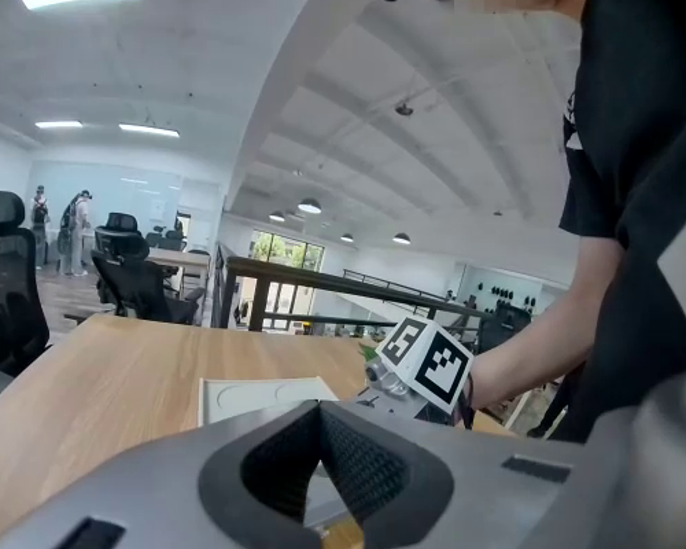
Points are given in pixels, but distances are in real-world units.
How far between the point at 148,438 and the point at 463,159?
511.5cm

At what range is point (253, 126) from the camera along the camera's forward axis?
5.460ft

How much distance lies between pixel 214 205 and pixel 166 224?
49.89 inches

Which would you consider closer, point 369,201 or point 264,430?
point 264,430

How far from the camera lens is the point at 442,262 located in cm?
659.8

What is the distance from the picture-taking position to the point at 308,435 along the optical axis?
80 millimetres

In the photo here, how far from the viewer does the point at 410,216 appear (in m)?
6.824

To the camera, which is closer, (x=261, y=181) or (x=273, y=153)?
(x=273, y=153)

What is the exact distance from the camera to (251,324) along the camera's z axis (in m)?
0.887

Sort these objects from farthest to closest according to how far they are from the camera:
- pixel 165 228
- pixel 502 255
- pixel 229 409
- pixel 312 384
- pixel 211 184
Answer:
pixel 502 255, pixel 211 184, pixel 165 228, pixel 312 384, pixel 229 409

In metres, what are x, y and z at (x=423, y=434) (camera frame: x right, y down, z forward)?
(0.031, 0.056, 0.060)

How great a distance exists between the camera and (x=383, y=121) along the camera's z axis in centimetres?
330.5

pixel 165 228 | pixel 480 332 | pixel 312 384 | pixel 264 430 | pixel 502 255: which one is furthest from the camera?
pixel 502 255

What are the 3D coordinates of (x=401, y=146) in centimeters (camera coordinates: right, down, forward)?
(114.1, -246.4, 370.5)

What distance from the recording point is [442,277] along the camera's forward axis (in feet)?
21.409

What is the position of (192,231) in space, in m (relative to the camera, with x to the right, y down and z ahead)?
(-3.594, -1.149, 4.288)

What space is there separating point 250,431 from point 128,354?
579 mm

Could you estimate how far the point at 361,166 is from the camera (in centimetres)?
472.9

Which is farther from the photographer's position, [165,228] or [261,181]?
[261,181]

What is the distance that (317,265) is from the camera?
21.998 feet

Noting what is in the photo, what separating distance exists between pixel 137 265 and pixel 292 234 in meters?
5.691

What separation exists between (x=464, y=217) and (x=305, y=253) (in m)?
5.004

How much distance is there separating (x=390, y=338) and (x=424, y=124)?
4.110m
